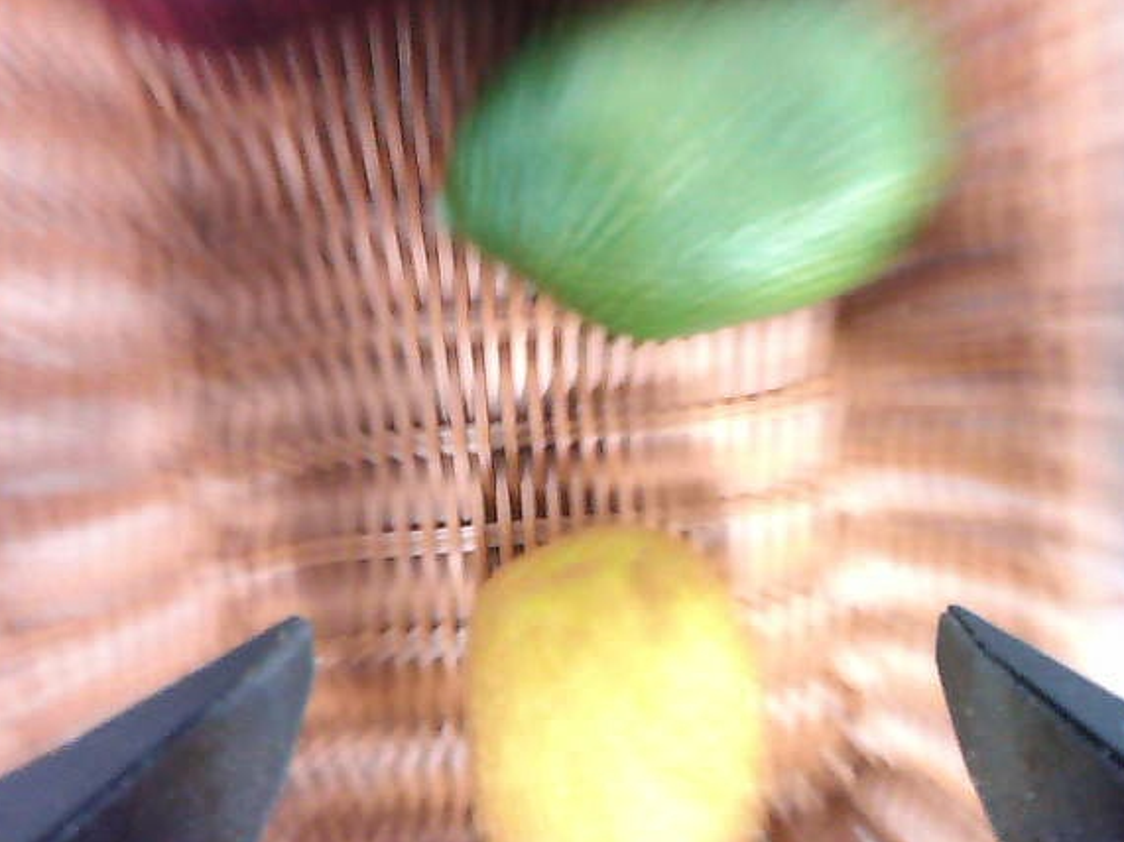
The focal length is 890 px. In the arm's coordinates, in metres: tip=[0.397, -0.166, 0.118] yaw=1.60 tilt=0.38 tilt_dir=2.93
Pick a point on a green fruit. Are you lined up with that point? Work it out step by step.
Green fruit: pixel (703, 146)
Where the gripper would land: (614, 585)
Offset right in the picture ≈ 0.014 m
Offset up in the picture ≈ 0.077 m
Picture right, in the arm's axes = (cos(yaw), sin(yaw)) = (cos(1.60), sin(1.60)) = (-0.029, 1.000)
Picture up, in the arm's axes = (-sin(yaw), cos(yaw)) = (-1.000, -0.029)
Move = offset right × picture right + offset up × picture up = 0.014 × (-0.029, 1.000) + 0.077 × (-1.000, -0.029) = (-0.077, 0.012) m
Goal = tip + move = (0.397, -0.166) + (-0.077, 0.012) = (0.320, -0.154) m
Distance to move = √((-0.077)² + 0.012²) = 0.078 m
Lined up (within 0.02 m)? 0.078 ≥ 0.02, so no
